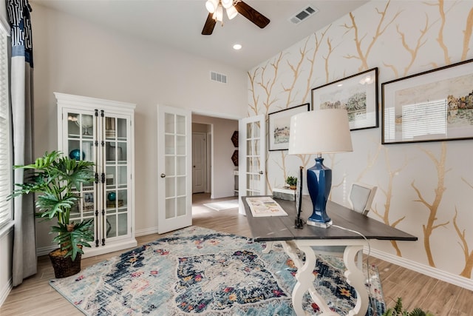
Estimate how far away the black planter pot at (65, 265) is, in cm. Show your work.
Edges: (49, 258), (81, 258)
True size: about 31.0 cm
Size in pixels = 81 - 49 = 32 px
Focal length: about 210 px
Depth = focal length * true size / size in pixels = 210 * 31.0 / 32 = 203.4 cm
